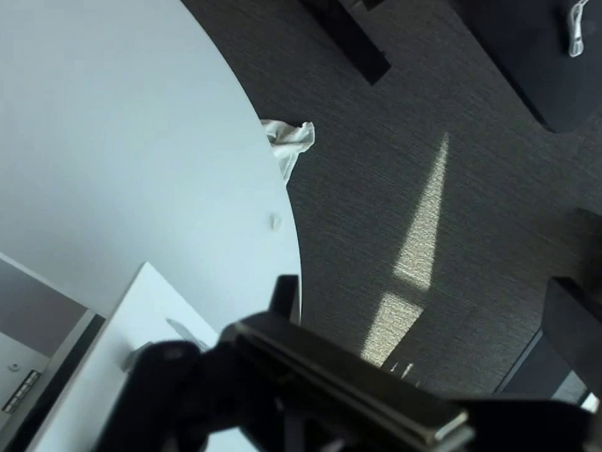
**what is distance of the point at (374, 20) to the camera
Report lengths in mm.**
Close to 1168 mm.

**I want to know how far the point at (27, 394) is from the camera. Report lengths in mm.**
Close to 342 mm.

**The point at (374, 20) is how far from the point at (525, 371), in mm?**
Approximately 1248 mm.

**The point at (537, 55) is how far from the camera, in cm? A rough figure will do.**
Looks like 49 cm.

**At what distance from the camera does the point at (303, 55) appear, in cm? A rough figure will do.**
Roughly 118 cm from the viewpoint.

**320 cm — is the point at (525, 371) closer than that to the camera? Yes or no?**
Yes.

